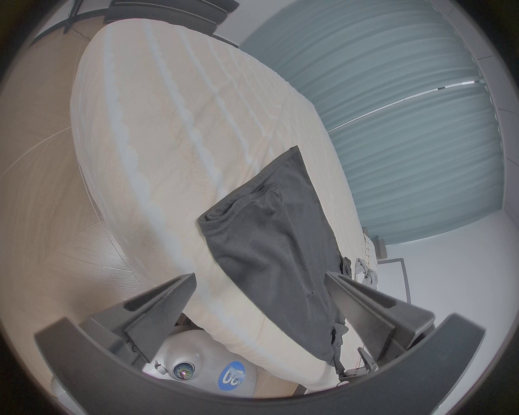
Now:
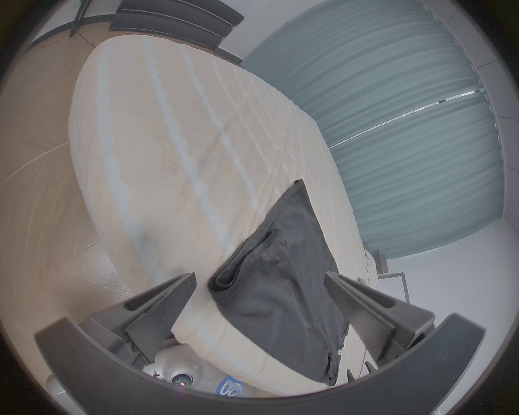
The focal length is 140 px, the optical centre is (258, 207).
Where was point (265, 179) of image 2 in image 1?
[259, 139]
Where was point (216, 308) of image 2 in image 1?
[207, 248]
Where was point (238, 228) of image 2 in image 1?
[232, 175]
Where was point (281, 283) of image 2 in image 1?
[278, 237]
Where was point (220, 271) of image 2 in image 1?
[212, 209]
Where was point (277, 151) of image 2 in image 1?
[271, 119]
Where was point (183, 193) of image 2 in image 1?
[179, 136]
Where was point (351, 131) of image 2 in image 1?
[349, 115]
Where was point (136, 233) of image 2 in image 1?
[131, 164]
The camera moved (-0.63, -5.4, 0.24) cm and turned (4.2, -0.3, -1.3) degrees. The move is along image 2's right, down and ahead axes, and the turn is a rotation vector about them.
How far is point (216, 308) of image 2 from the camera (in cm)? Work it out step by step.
Same point in image 1: (207, 248)
Lens distortion: too large to triangulate
Estimated depth ≈ 12.1 cm
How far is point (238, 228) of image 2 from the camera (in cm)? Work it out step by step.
Same point in image 1: (232, 175)
Lens distortion: small
Corrected for the turn = (232, 175) rotated by (-4.2, 0.3, 1.3) degrees = (234, 185)
Parallax in y = 185 − 228 = -43 px
Pixels from centre = 185 − 207 = -22 px
Depth = (focal length × move down − pixels from centre × move ahead) ÷ parallax = (140 × (-5.4) − (-22) × 0.24) ÷ (-43) = (-756 − (-5.28)) ÷ (-43) = -750.72 ÷ (-43) = 17.5 cm
